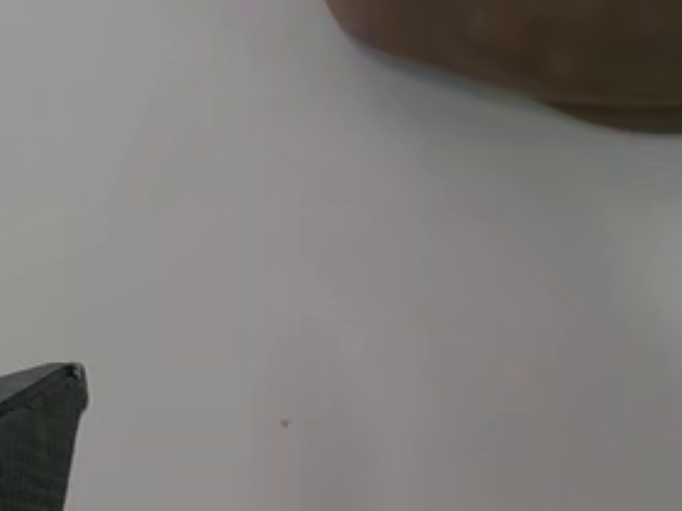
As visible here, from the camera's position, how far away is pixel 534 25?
228 mm

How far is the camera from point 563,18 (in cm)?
22.4

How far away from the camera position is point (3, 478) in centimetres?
7.7

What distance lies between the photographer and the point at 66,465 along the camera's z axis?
9.5 centimetres

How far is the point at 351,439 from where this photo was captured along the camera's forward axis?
0.201 metres

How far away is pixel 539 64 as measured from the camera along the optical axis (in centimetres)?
23.2
